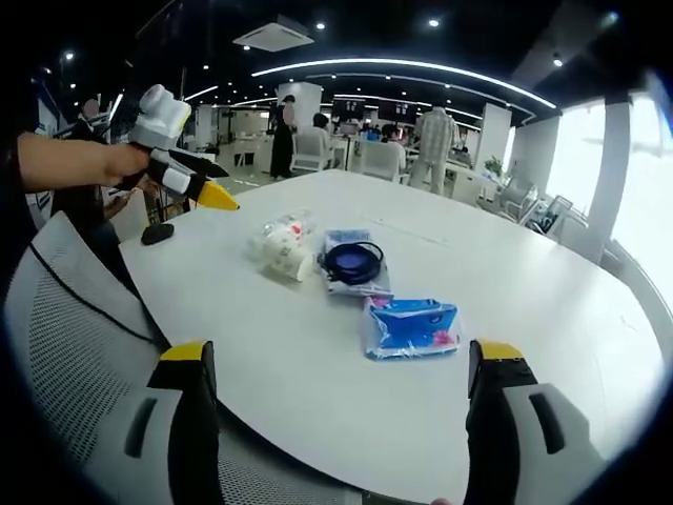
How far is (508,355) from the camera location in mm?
72

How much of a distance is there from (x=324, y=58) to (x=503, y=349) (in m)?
5.21

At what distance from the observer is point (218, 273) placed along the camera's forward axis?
14.12 inches

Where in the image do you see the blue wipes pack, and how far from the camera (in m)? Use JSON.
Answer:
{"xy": [411, 324], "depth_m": 0.264}

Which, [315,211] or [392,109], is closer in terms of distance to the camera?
[315,211]

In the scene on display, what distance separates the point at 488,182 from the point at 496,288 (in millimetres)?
2926

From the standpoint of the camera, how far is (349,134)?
3385 mm

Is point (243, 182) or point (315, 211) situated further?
point (243, 182)

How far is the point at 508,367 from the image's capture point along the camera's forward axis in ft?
0.21

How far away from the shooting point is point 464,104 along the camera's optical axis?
4.32 m

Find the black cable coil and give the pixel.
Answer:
(354, 262)

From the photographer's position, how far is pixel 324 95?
5384mm

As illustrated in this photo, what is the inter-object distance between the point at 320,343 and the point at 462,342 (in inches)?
8.26

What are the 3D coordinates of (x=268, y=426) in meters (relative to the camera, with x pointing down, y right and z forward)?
(0.179, -0.072, 0.159)

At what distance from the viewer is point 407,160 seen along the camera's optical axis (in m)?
2.74

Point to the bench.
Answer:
(547, 305)

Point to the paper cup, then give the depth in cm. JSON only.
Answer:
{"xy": [284, 248], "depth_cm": 35.4}

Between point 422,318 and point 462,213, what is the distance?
29.86 inches

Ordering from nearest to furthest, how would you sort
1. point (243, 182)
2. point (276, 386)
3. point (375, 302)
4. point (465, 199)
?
point (276, 386)
point (375, 302)
point (465, 199)
point (243, 182)

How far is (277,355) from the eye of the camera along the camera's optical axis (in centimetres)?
24.1

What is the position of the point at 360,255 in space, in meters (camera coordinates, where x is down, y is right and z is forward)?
(0.014, 0.038, 0.425)
